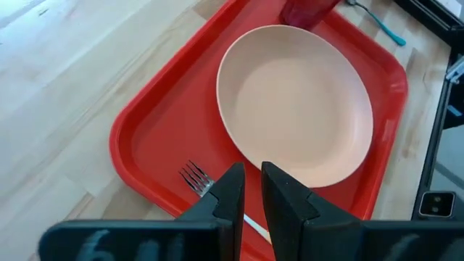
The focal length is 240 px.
Vertical direction of the tray seen at (168, 130) from the fork seen at (199, 180) in the frame: up
Decreasing the gripper's distance from the fork seen at (199, 180) requires a lateral move to the left.
Looking at the tray seen at (168, 130), you'd find the gripper off to the right in this shot.
